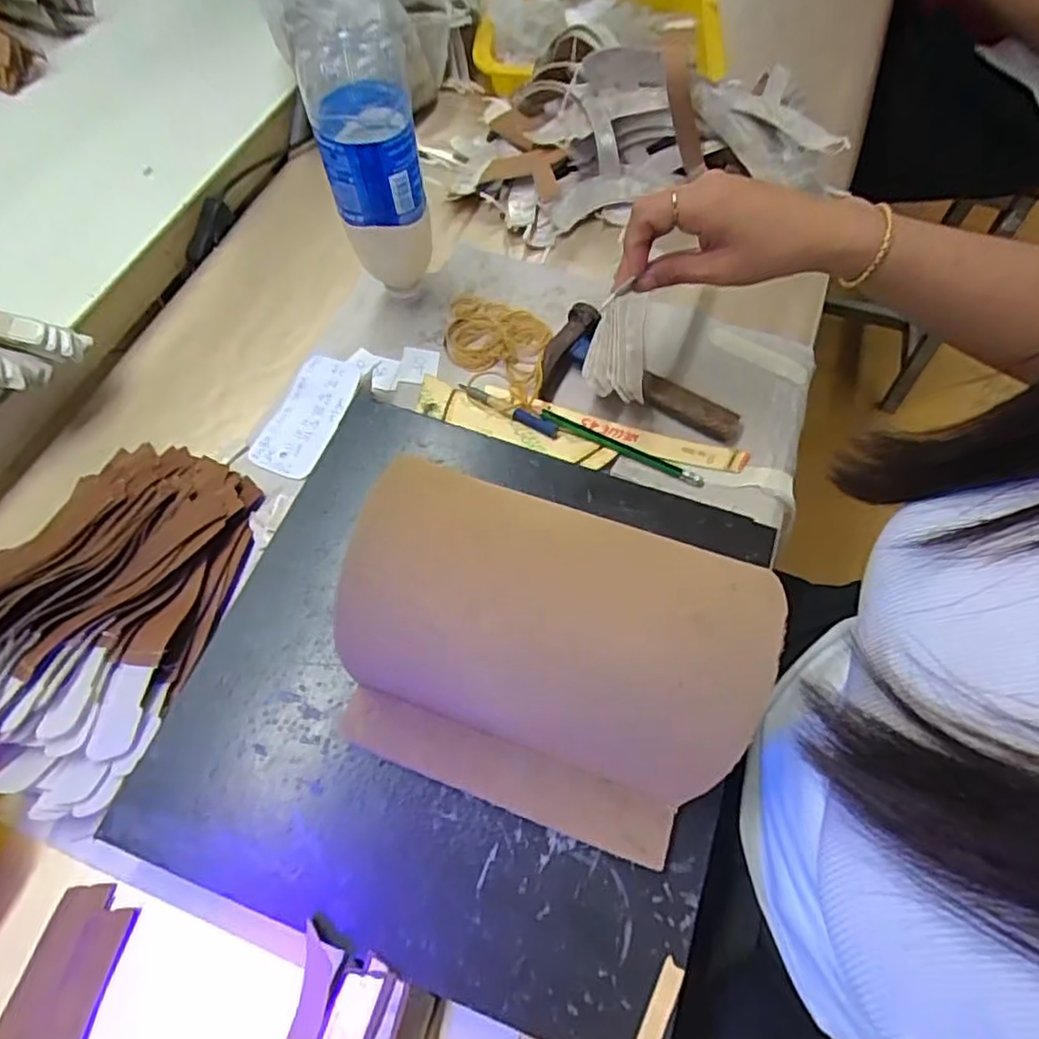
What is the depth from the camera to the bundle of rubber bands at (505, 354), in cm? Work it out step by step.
Edges: (444, 335), (543, 361)
Physical size parallel to the image plane: about 8.4 cm
Size in pixels = sqrt((543 - 444)^2 + (361 - 335)^2) = 102 px
Focal length: about 640 px
Distance = focal length * physical size / size in pixels = 640 * 8.4 / 102 = 52.7 cm
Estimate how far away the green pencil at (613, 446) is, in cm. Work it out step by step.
Edges: (538, 412), (703, 484)
Physical size parallel to the image plane: about 13.7 cm
Size in pixels = sqrt((703 - 538)^2 + (484 - 412)^2) = 180 px
Distance = focal length * physical size / size in pixels = 640 * 13.7 / 180 = 48.7 cm
